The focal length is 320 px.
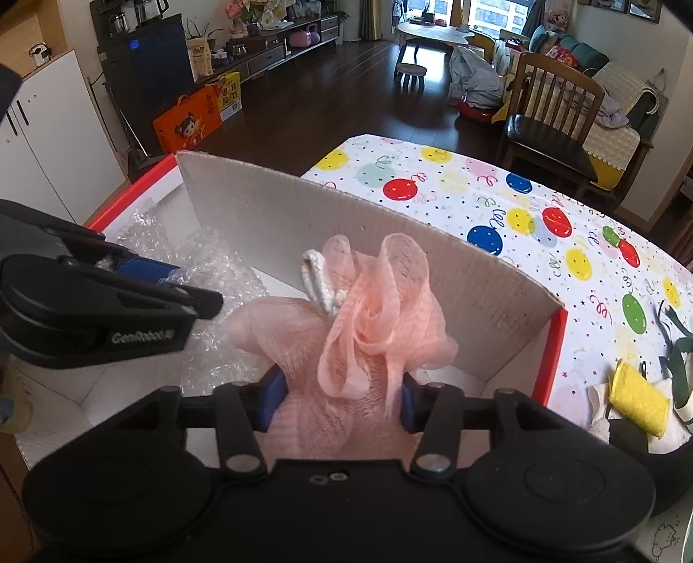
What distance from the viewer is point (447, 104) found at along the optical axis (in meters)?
2.06

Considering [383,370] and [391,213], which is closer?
[383,370]

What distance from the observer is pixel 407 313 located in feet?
0.41

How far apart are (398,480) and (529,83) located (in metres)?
1.67

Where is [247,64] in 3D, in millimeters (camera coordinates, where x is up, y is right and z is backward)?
(1792, -713, -1958)

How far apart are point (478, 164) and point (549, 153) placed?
0.98 m

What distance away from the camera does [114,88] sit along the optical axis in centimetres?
126.1

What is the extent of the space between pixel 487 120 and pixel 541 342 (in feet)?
7.25

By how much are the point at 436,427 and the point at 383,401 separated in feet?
0.14

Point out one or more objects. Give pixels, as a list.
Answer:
- covered sofa (610,147)

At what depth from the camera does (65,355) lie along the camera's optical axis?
0.237 feet

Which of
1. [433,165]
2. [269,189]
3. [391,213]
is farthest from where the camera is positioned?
[433,165]

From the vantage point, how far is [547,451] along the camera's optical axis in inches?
2.24

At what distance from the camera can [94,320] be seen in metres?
0.08

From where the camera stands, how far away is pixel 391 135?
174.5 cm

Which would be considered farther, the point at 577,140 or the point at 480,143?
the point at 480,143

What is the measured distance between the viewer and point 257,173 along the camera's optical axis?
0.19 m

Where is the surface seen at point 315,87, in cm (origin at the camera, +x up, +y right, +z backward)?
(167.3, -19.1, -220.9)
